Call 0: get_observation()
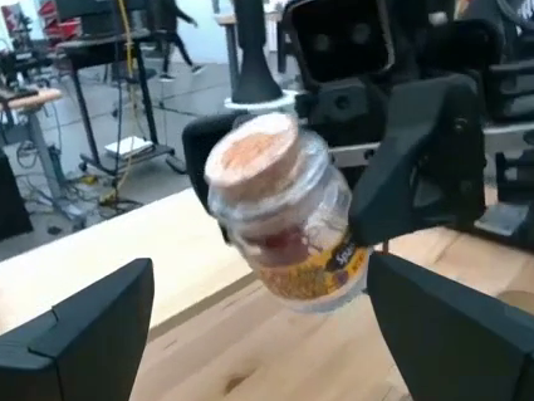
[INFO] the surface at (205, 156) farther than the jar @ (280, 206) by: 11.2 cm.
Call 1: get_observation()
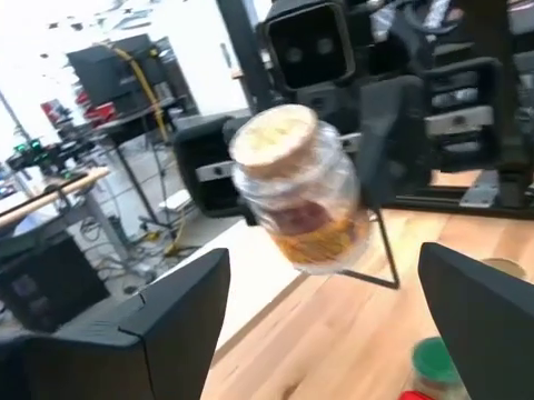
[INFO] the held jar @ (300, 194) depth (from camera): 10.6 cm.
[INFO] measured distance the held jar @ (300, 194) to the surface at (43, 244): 272.5 cm.
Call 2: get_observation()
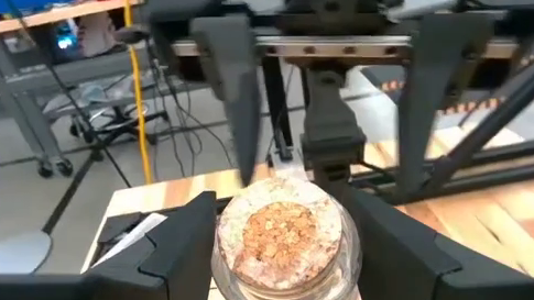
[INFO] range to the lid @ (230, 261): 8.2 cm.
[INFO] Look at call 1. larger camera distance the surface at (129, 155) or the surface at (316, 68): The surface at (129, 155).
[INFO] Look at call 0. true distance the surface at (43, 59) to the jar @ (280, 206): 302.6 cm.
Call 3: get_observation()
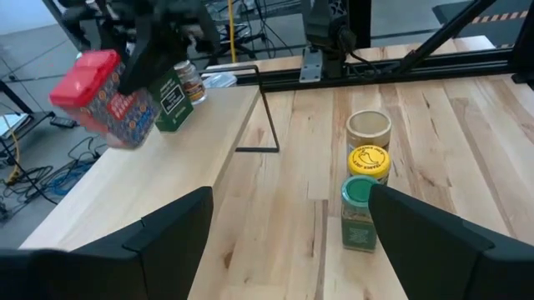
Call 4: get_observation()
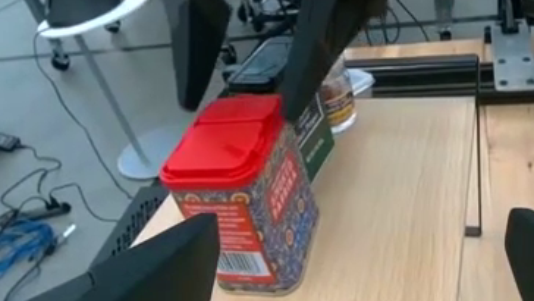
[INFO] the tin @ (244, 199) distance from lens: 20.8 cm.
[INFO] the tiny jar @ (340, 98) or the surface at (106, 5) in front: The tiny jar @ (340, 98).
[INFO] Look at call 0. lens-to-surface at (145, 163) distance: 316.3 cm.
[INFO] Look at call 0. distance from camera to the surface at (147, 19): 272.9 cm.
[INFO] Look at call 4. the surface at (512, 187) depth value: 44.5 cm.
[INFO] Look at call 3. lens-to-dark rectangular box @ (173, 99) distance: 37.5 cm.
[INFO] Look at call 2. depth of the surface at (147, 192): 68.9 cm.
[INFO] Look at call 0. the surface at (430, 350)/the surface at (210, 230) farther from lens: The surface at (210, 230).
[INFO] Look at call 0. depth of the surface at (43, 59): 256.7 cm.
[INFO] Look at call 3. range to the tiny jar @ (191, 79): 40.5 cm.
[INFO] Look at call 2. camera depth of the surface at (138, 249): 6.7 cm.
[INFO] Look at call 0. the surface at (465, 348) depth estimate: 7.0 cm.
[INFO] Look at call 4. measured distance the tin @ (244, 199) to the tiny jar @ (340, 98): 15.0 cm.
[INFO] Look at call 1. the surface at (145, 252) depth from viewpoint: 298.0 cm.
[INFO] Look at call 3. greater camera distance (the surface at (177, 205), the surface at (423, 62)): The surface at (423, 62).
